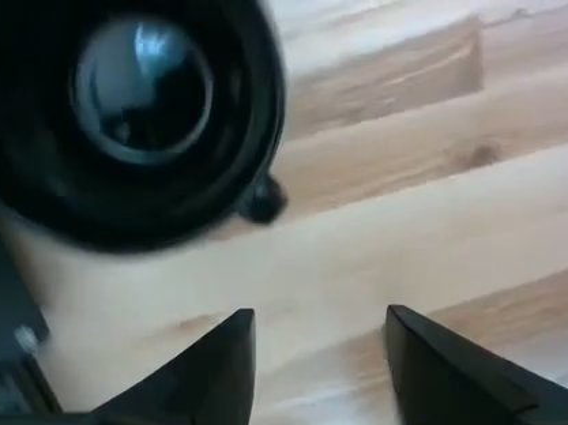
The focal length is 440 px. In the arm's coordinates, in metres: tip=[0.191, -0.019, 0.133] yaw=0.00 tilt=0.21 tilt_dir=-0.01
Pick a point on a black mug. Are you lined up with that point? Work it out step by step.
Black mug: at (105, 101)
Where the gripper would land: (242, 194)
Error right in the image ≈ -0.065 m
Error up in the image ≈ 0.051 m
Image right, in the arm's axes = (cos(yaw), sin(yaw)) = (cos(0.00), sin(0.00)) = (1.000, 0.000)
Image up, in the arm's axes = (-sin(yaw), cos(yaw)) = (0.000, 1.000)
Move = error right × image right + error up × image up = -0.065 × (1.000, 0.000) + 0.051 × (0.000, 1.000) = (-0.065, 0.051) m
New position = tip + move = (0.191, -0.019) + (-0.065, 0.051) = (0.126, 0.032) m
Length of the move = √((-0.065)² + 0.051²) = 0.083 m
Lined up (within 0.02 m)? 0.083 ≥ 0.02, so no
